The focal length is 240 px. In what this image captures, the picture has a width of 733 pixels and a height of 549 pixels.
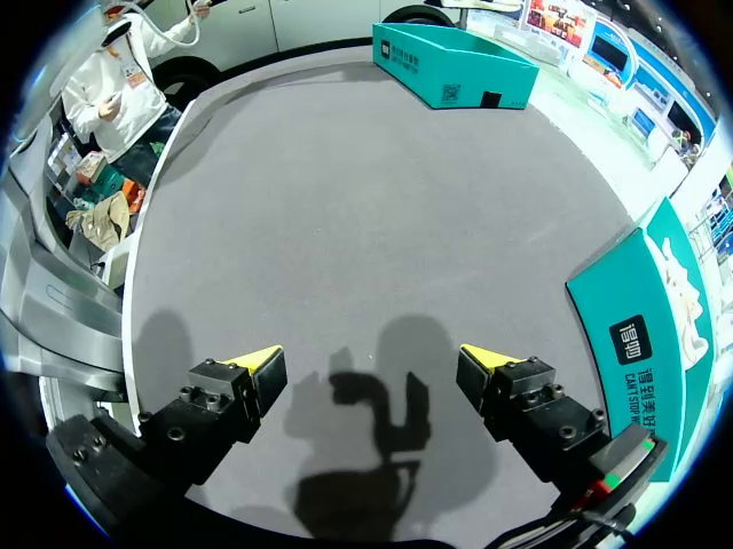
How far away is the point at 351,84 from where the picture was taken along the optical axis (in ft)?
1.558

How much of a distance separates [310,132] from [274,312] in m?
0.317

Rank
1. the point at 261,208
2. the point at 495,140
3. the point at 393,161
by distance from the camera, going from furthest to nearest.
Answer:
the point at 495,140 > the point at 393,161 > the point at 261,208

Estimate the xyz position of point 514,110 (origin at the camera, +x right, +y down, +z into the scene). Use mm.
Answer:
(358, -383, 440)

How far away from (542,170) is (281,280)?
0.458 meters

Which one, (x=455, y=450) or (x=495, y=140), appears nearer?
(x=455, y=450)

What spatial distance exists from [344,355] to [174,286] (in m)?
0.254

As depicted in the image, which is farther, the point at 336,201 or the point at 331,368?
the point at 336,201

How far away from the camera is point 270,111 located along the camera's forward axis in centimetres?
43.0

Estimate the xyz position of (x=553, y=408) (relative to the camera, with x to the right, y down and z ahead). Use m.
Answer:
(0.056, 0.045, 0.048)

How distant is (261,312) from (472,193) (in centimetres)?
30.6

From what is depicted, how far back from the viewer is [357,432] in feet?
0.613

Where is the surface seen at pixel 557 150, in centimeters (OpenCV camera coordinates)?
(40.8, -24.8, 37.4)

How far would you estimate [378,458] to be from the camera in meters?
0.175

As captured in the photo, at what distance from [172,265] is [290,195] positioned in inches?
8.23

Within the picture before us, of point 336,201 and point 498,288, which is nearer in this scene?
point 498,288

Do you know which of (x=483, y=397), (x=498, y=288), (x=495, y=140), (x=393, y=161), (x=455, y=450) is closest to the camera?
(x=483, y=397)

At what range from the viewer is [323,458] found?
174 millimetres

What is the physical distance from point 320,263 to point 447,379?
0.592ft

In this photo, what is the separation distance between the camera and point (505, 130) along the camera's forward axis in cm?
38.8

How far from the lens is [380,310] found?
0.241 m

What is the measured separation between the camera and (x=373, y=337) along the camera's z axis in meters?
0.229

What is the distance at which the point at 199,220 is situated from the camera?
0.300m
